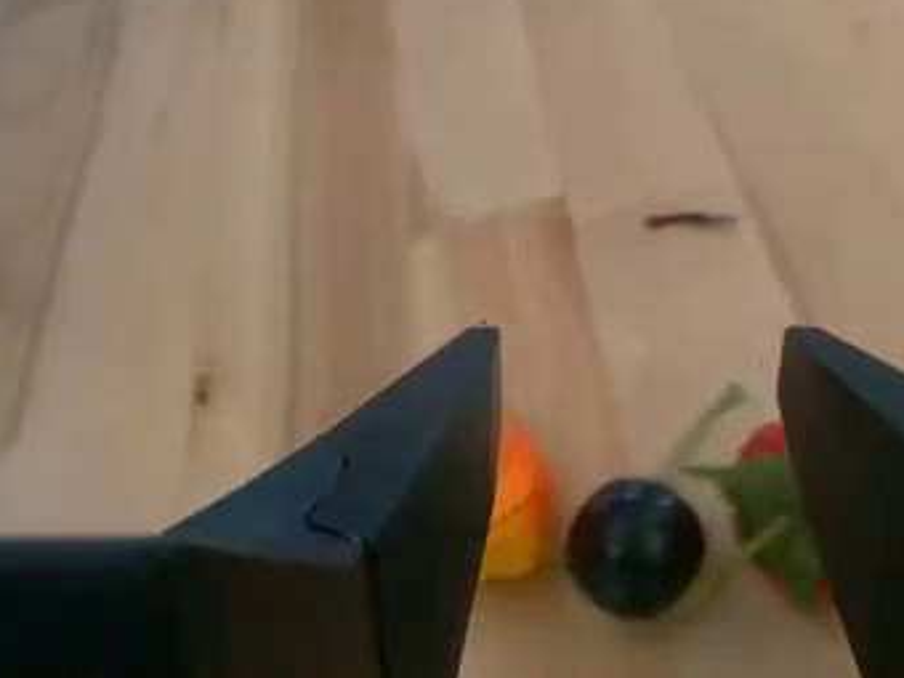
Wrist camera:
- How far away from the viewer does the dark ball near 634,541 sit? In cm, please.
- 14.7 centimeters
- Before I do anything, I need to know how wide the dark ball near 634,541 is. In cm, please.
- 2.3 centimeters
